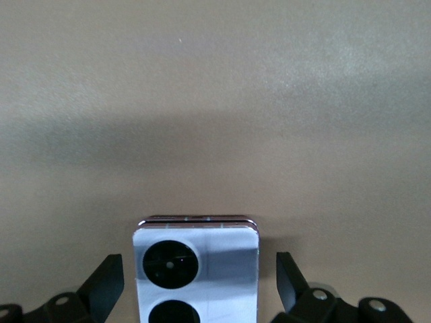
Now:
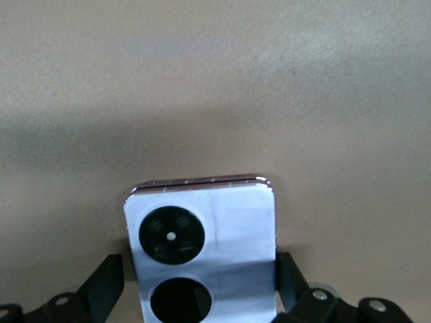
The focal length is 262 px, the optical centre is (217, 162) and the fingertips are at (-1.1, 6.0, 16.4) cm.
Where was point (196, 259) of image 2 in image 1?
[190, 285]
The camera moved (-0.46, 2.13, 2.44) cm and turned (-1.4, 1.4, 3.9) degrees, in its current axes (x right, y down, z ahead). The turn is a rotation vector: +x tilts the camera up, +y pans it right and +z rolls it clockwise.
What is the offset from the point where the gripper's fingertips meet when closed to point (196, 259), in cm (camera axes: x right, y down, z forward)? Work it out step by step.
Match in image 1: (190, 285)
Lens distortion: small
Corrected for the turn = (190, 285) rotated by (1.4, -1.4, -3.9) degrees = (192, 279)
Disparity in y = 279 − 259 = 20 px
Pixels from centre = 279 − 162 = 117 px
Depth = (focal length × move down − pixels from centre × move ahead) / disparity = (262 × 2.13 − 117 × 2.44) / 20 = (558.06 − 285.48) / 20 = 272.58 / 20 = 13.6 cm
Right of the camera = (x − centre x) × depth / focal length = (196 − 217) × 13.6 / 262 = -1.1 cm
Down from the camera = (y − centre y) × depth / focal length = (259 − 162) × 13.6 / 262 = 5.0 cm
From the fingertips = (right, down, depth) − fingertips = (-1.1, 5.0, 13.6) − (-1.1, 6.0, 16.4) = (0.0, -1.0, -2.8) cm
Between the fingers? maybe
